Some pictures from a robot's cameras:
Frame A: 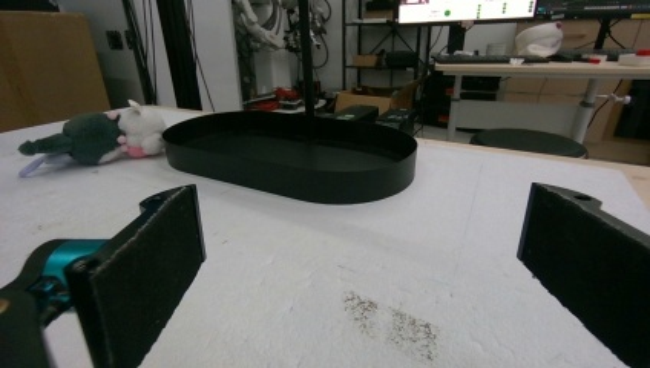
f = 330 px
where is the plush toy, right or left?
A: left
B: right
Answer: A
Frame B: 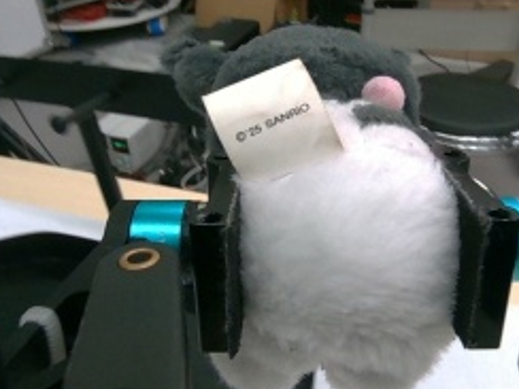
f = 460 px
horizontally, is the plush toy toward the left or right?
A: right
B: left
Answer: A
